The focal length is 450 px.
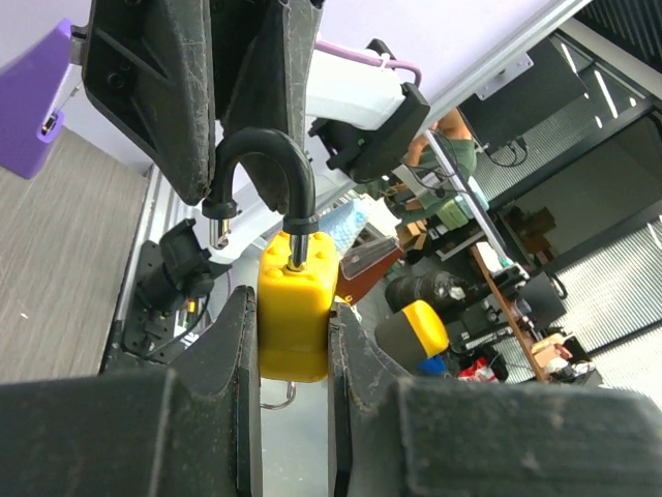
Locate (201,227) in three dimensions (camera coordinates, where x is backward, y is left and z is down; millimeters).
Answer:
(-586, 173, -28)

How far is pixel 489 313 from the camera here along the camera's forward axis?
388.6 centimetres

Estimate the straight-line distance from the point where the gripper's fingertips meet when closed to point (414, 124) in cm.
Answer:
35.5

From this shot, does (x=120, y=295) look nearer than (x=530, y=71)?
Yes

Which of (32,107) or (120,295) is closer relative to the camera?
(32,107)

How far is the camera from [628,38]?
14.278 ft

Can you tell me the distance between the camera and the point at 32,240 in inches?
21.15

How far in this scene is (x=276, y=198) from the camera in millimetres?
150

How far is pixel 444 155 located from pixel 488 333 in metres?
3.256

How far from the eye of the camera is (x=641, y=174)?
4.062 metres

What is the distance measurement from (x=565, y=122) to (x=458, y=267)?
5.899ft

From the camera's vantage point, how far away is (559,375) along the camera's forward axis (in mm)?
2437

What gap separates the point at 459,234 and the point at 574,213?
3.803 feet

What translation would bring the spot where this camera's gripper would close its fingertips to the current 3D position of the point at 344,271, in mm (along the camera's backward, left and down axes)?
(-874, -41, 34)

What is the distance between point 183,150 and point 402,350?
296.1cm

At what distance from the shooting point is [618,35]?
4494mm

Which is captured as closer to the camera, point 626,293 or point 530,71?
point 530,71

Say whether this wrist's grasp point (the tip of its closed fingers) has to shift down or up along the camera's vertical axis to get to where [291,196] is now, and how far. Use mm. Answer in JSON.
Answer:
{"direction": "up", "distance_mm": 33}

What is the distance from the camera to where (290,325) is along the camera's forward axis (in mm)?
134

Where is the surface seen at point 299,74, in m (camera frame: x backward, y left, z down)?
(-0.153, 0.011, -0.060)

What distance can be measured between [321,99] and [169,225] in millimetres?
470

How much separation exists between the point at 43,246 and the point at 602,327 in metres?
4.309

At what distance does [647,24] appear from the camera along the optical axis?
12.883ft

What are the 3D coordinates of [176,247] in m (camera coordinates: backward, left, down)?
(-0.564, 0.199, -0.001)

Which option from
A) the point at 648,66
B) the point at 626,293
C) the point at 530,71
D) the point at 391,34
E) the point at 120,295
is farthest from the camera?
the point at 648,66

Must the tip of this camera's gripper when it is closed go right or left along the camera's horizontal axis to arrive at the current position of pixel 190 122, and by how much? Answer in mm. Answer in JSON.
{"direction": "left", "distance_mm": 30}

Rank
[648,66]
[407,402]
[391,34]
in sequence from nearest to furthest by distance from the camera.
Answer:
[407,402]
[391,34]
[648,66]
